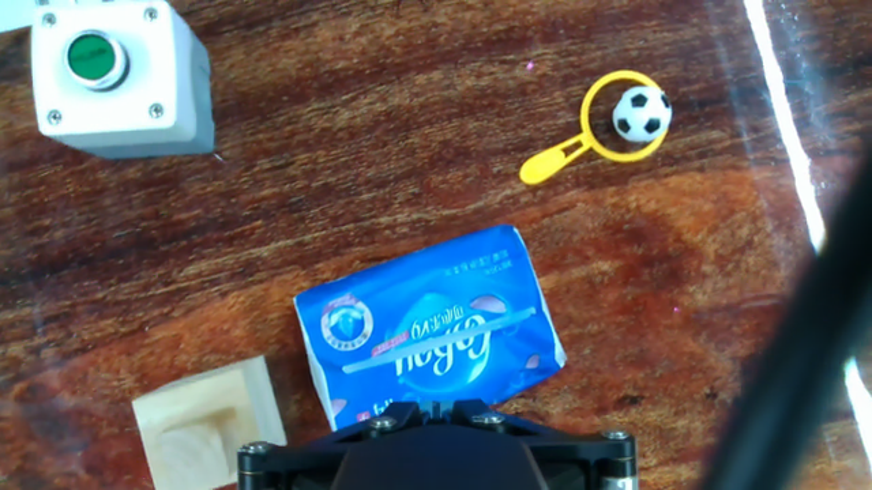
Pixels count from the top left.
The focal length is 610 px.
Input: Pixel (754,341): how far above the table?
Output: Its height is 0 millimeters.
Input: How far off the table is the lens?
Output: It's 409 millimeters up.
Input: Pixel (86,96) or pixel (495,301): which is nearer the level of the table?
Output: Pixel (495,301) is lower.
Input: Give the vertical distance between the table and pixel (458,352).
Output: It's 54 millimeters up.
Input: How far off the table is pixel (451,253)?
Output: Its height is 36 millimeters.
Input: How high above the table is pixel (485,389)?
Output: Its height is 46 millimeters.
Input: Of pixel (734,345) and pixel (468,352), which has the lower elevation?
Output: Pixel (734,345) is lower.
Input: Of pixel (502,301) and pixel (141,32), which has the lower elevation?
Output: It's pixel (502,301).
